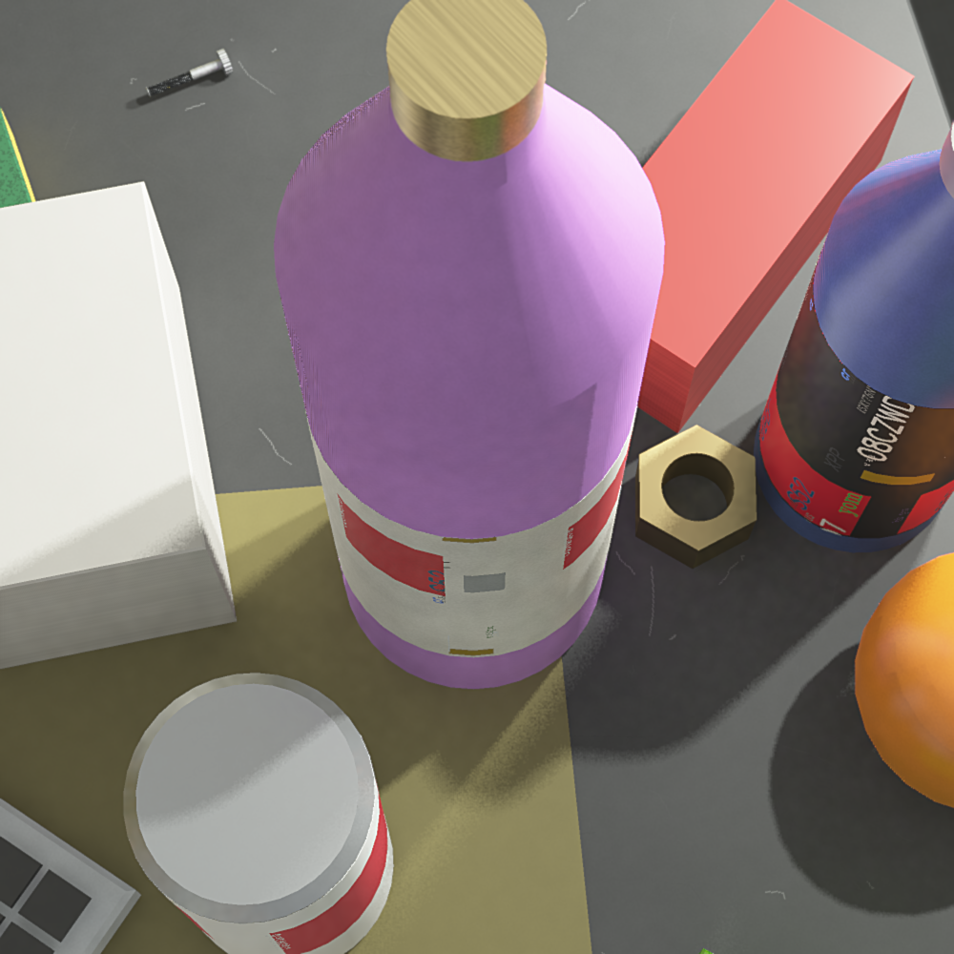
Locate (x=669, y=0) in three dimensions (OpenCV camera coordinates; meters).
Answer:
(0.073, -0.181, 0.729)

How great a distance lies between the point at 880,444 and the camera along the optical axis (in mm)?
563

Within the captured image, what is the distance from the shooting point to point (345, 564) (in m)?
0.581

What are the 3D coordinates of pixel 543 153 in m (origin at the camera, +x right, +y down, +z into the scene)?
(0.013, -0.064, 0.382)

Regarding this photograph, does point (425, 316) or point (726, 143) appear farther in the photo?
point (726, 143)

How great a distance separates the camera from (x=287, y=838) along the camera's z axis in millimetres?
496

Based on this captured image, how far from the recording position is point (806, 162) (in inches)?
25.20

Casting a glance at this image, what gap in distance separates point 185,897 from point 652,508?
218 mm

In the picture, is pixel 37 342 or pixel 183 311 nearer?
pixel 37 342

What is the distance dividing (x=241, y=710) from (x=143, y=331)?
0.471 ft

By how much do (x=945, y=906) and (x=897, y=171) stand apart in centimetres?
24.2

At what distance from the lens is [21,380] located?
1.932ft

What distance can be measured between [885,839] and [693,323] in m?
0.177

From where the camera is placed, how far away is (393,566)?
0.529 m

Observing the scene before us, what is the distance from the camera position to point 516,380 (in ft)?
1.347

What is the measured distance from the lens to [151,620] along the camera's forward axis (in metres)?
0.623

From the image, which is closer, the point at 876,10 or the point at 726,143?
the point at 726,143
